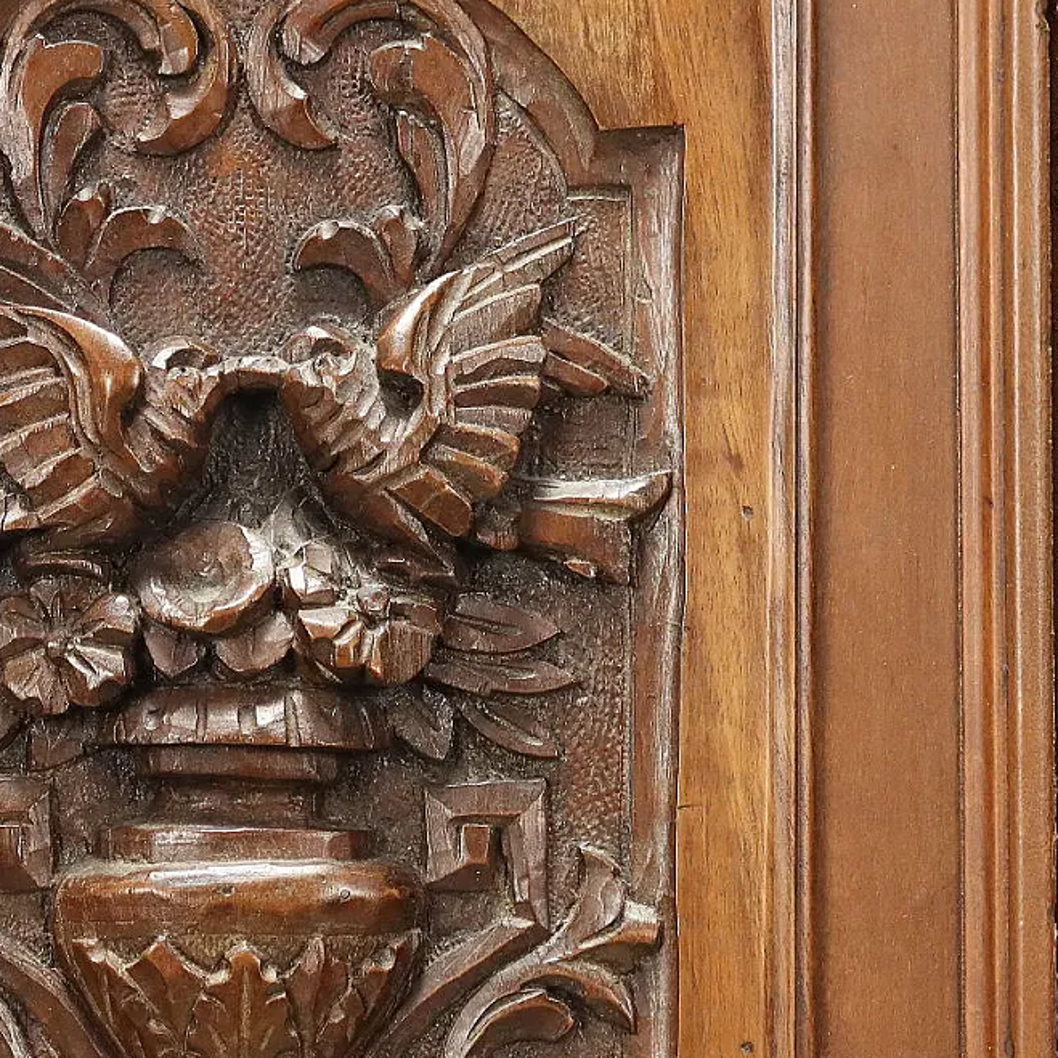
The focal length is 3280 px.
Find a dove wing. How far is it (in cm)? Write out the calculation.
Location: (464, 381)
Opposite edges: (411, 529), (522, 238)
Size in pixels = √((522 - 411)² + (529 - 238)²) = 311 px
Actual size ≈ 6.6 cm
Depth = focal length × actual size / size in pixels = 3280 × 6.6 / 311 = 69.6 cm
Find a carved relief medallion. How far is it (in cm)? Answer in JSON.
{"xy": [240, 880], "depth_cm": 68.7}
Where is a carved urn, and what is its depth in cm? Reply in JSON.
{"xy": [238, 960], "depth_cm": 68.5}
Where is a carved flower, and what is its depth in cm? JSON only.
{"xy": [63, 644], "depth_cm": 69.3}
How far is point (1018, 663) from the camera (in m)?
0.698
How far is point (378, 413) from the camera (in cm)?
69.1
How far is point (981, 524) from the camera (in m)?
0.699
